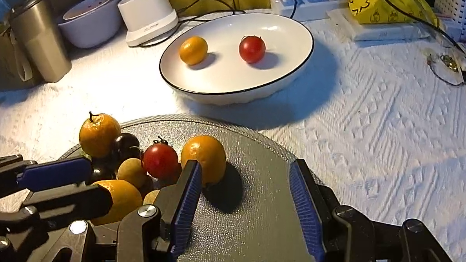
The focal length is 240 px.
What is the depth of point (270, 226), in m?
0.14
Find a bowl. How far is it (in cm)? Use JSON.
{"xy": [93, 21], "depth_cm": 35.5}
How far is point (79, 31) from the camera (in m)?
0.35
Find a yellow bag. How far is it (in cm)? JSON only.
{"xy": [367, 7], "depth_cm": 26.9}
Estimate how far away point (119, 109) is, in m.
0.26
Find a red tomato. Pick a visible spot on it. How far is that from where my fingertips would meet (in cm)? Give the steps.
Where the fingertips would meet: pixel (248, 168), depth: about 12.9 cm
Red tomato: pixel (252, 48), depth: about 26.2 cm
Forward = object depth - fingertip depth = 26.2 - 12.9 = 13.3 cm
Right of the fingertips: about 0.5 cm
Down from the fingertips: about -9.6 cm
Straight-line distance = sqrt(forward^2 + right^2 + down^2) = sqrt(13.3^2 + 0.5^2 + (-9.6)^2) = 16.4 cm
